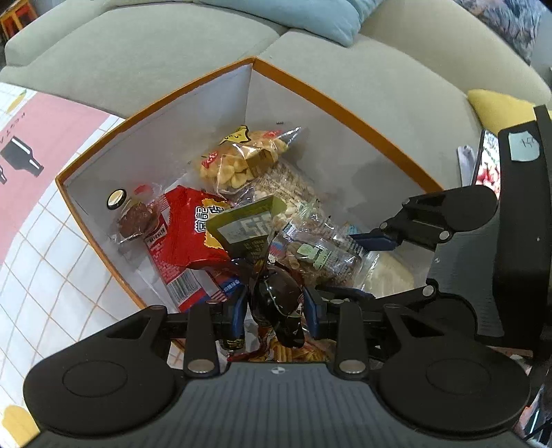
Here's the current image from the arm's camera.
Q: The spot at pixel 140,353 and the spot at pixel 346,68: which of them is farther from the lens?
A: The spot at pixel 346,68
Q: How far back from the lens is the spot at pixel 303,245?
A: 0.209 m
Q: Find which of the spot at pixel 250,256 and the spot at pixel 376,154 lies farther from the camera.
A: The spot at pixel 376,154
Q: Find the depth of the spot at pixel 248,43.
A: 0.411 m
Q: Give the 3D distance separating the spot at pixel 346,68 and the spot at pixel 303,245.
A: 0.394 m
